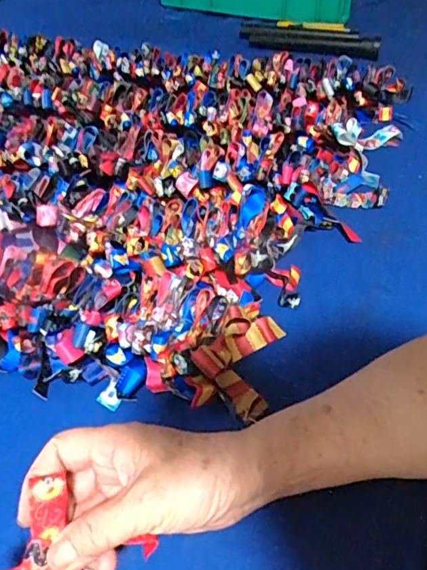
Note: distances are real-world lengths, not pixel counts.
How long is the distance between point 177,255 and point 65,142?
0.284m

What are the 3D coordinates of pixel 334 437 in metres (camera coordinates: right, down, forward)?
(0.082, 0.103, 0.318)

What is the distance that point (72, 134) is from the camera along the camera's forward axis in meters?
0.643

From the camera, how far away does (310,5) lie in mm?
926

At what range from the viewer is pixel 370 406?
32.7 centimetres

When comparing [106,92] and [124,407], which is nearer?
[124,407]

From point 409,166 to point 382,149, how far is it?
0.047 m

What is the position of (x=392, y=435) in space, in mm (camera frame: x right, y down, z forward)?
(124, 104, 323)

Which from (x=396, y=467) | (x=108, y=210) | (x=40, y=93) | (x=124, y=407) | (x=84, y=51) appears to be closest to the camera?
(x=396, y=467)

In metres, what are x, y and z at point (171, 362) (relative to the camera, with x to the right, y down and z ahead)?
(-0.035, 0.064, 0.397)

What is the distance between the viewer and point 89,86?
712mm

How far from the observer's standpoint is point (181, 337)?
0.437 metres

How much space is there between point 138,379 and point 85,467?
10.3 cm

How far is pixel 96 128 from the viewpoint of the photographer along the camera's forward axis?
62.9cm

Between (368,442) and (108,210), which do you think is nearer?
(368,442)

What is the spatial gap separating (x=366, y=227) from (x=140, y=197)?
0.270 metres

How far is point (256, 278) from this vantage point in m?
0.493

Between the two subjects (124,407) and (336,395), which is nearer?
(336,395)

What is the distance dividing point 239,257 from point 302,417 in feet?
0.622

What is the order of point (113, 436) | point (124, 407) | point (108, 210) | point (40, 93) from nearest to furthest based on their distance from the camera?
1. point (113, 436)
2. point (124, 407)
3. point (108, 210)
4. point (40, 93)

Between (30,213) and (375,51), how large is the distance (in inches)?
25.52

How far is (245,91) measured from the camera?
2.184 ft

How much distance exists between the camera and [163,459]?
28.7 centimetres
